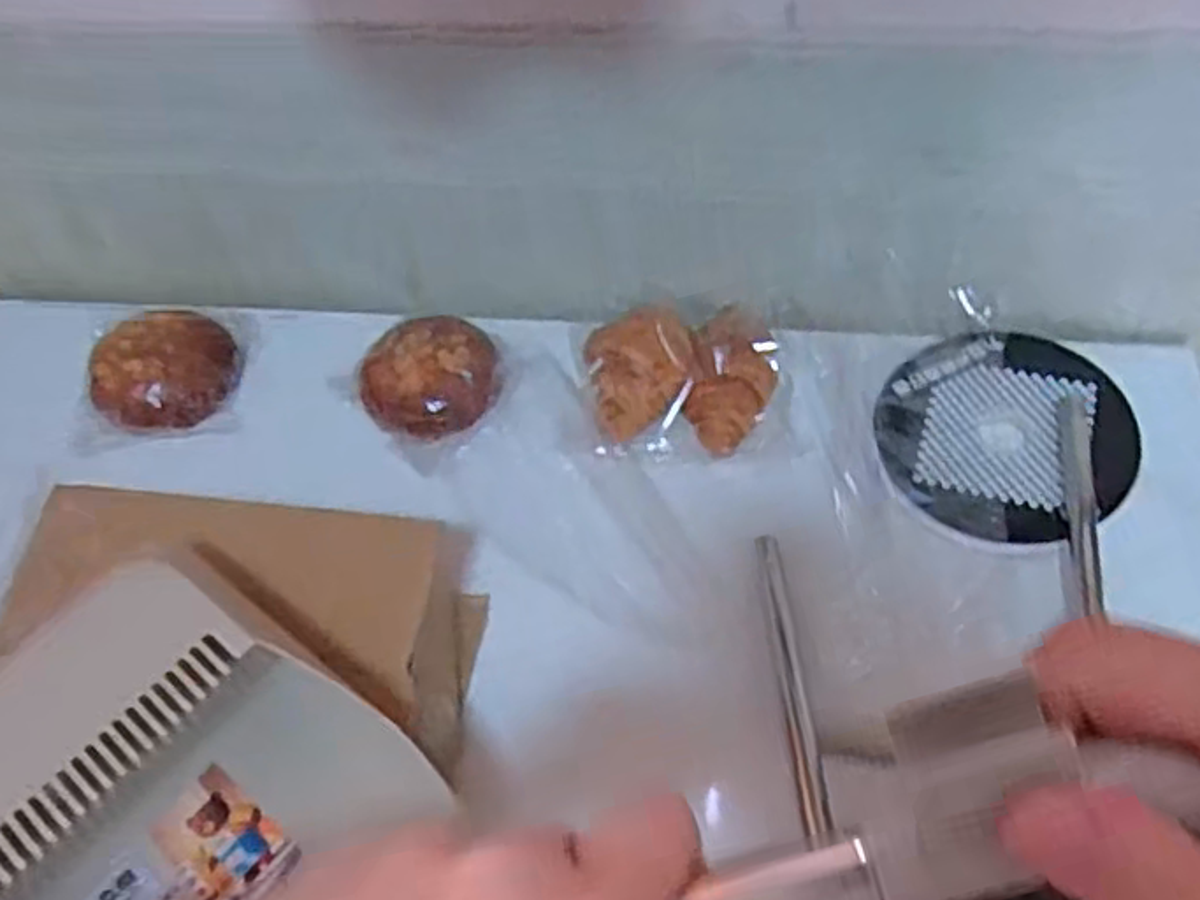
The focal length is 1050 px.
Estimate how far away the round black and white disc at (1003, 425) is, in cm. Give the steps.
Opposite edges: (873, 433), (1141, 435)
Real size ≈ 18.7 cm
Size in pixels = √((1141 − 873)² + (435 − 433)²) = 268 px
Distance = focal length × real size ÷ size in pixels = 1050 × 18.7 ÷ 268 = 73.3 cm
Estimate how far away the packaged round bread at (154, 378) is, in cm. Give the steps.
Opposite edges: (86, 370), (241, 370)
Real size ≈ 11.7 cm
Size in pixels = 241 − 86 = 155 px
Distance = focal length × real size ÷ size in pixels = 1050 × 11.7 ÷ 155 = 79.3 cm
